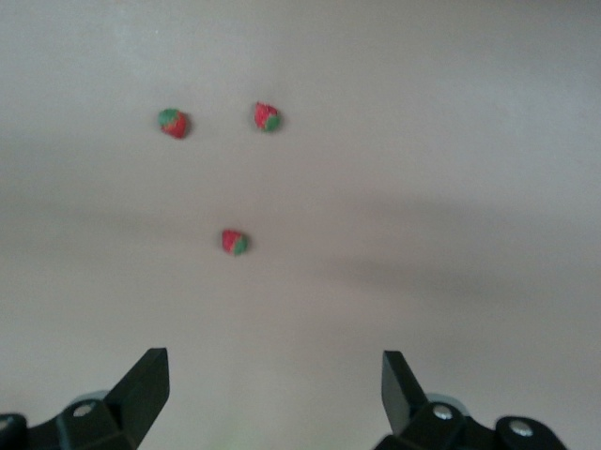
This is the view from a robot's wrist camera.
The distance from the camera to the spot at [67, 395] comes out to 581mm.
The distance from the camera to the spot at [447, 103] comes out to 449mm.
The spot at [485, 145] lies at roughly 464mm from the camera.
